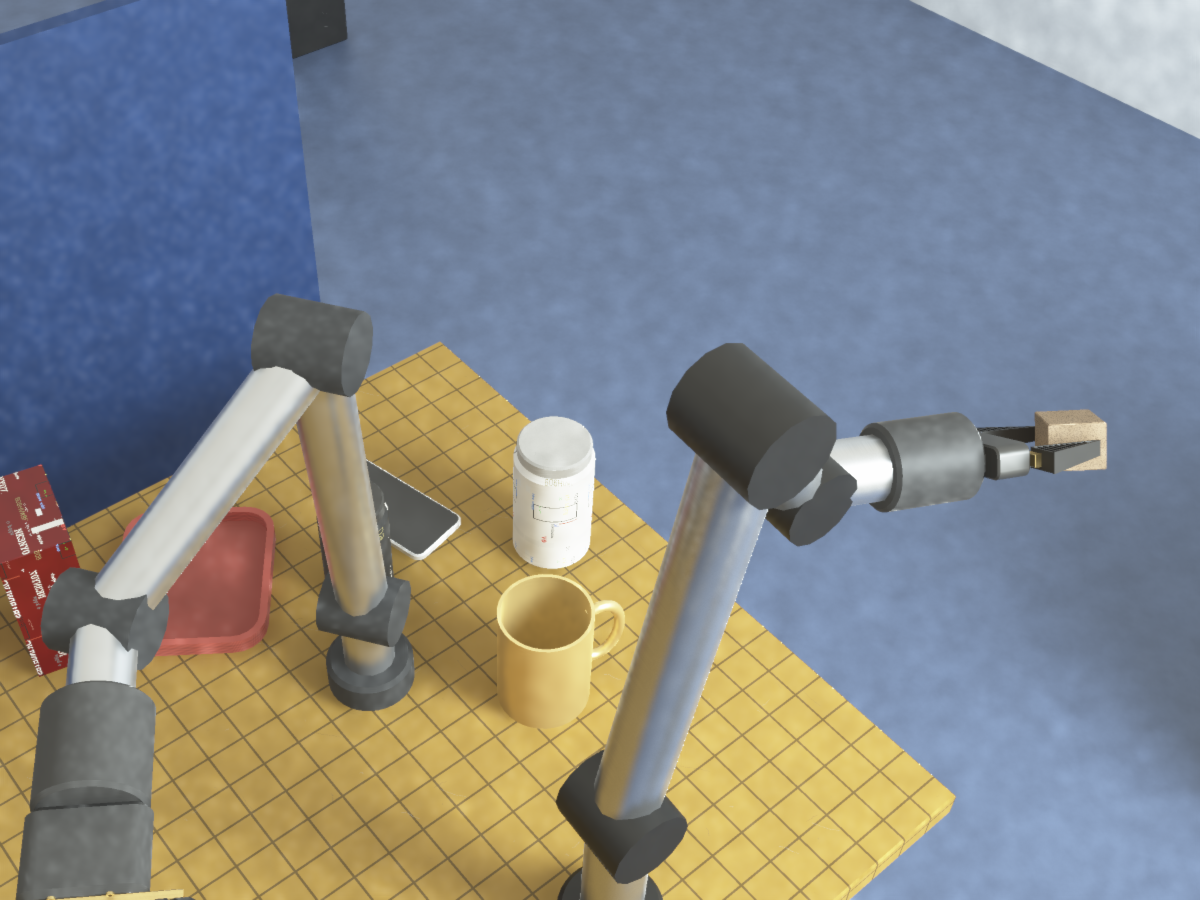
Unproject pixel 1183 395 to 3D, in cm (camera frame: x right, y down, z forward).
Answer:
(103.8, -9.7, 258.3)

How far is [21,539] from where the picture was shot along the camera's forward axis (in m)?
1.217

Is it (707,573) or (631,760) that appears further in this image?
(631,760)

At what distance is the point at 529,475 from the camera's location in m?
1.341

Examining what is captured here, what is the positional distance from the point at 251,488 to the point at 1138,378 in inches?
68.74

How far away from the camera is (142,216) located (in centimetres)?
163.4

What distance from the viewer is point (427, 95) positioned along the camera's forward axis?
314.4 cm

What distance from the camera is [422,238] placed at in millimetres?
2793

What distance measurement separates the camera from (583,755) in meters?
1.281

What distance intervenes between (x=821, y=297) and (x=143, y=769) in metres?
1.993

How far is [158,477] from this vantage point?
6.198 ft

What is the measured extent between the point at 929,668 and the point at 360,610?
45.78 inches

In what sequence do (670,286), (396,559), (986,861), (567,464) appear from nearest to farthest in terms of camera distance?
(567,464)
(396,559)
(986,861)
(670,286)

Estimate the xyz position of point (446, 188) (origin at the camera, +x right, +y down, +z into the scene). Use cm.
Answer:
(-30.8, -52.4, 291.0)

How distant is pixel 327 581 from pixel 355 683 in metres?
0.108

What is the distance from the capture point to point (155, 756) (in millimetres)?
1259

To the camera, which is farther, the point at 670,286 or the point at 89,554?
the point at 670,286
